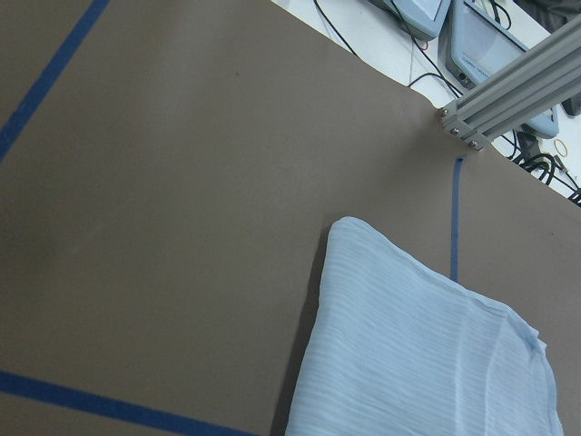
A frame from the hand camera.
Q: Which is nearer to us in this shot, the surface at (x=370, y=199) or the surface at (x=211, y=373)?
A: surface at (x=211, y=373)
Q: Tell me if the surface at (x=467, y=282) is farther away than the surface at (x=118, y=14). (Y/N)
A: Y
Q: Depth estimate for the surface at (x=142, y=149), please. Give it in cm.
A: 30.8
Q: How far is the surface at (x=55, y=108) from where the picture was taken, in cm?
A: 28.6
Q: What is the distance between the camera and the surface at (x=198, y=173), in cm?
A: 32.4
Q: Using depth, how far is the surface at (x=142, y=149) from the surface at (x=198, y=173), in cm?
A: 4.3
